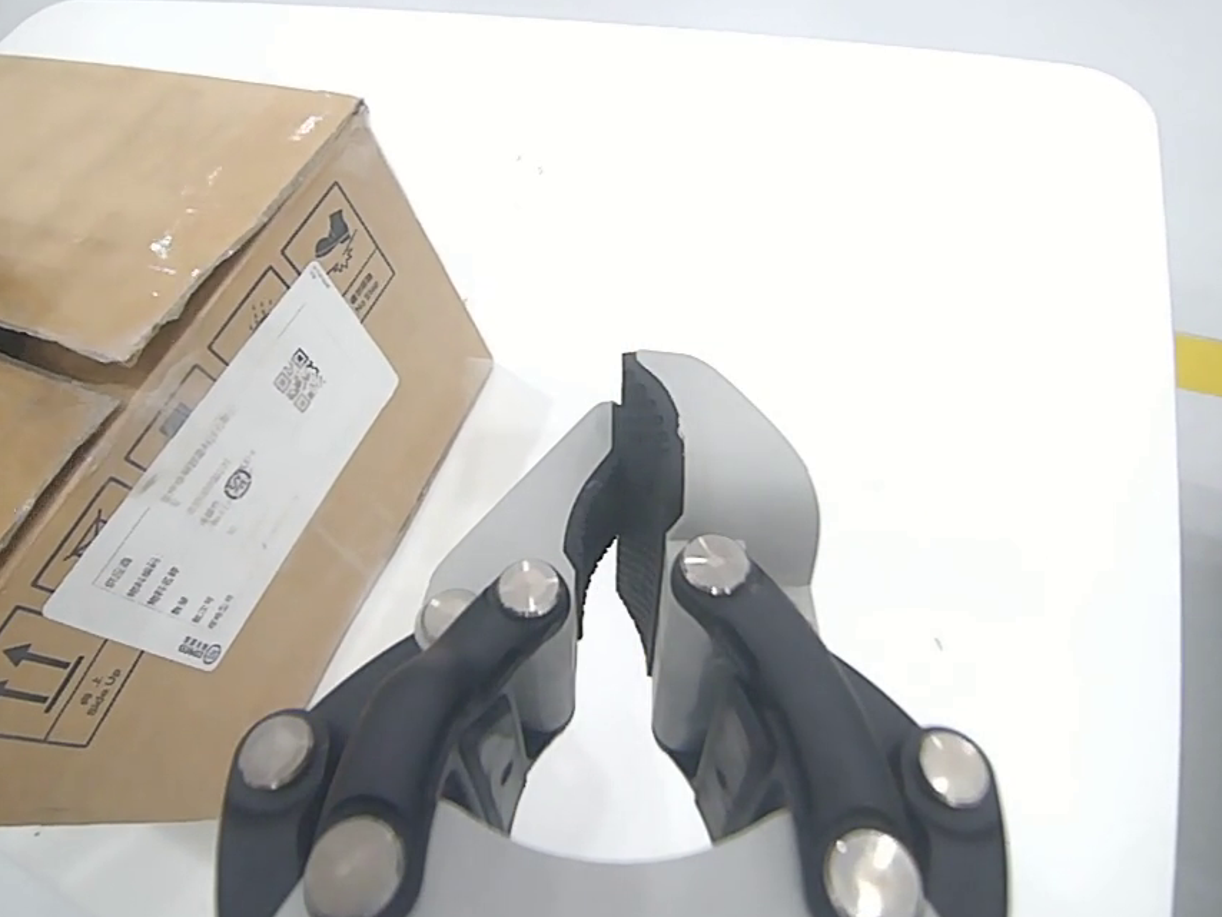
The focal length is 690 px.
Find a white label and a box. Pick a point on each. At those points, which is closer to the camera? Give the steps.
White label: pixel (175, 572), depth ≈ 20.7 cm
Box: pixel (35, 557), depth ≈ 16.8 cm
Compare the depths: 16.8 < 20.7
Answer: box
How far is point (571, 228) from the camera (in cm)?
40.9
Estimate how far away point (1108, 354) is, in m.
0.328
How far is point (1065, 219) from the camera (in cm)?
36.9
